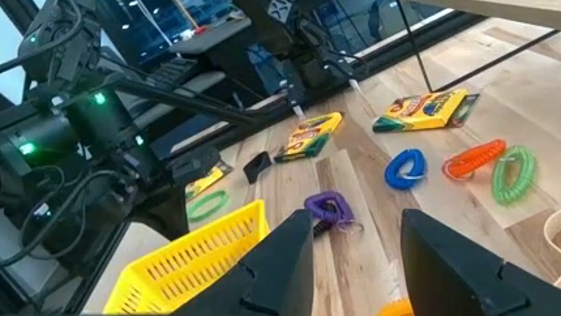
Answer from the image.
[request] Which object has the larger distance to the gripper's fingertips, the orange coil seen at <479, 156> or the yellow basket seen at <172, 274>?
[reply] yellow basket
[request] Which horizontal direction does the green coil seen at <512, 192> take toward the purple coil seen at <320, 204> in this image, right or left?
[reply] left
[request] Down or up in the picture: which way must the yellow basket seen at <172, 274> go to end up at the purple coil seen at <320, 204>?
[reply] up
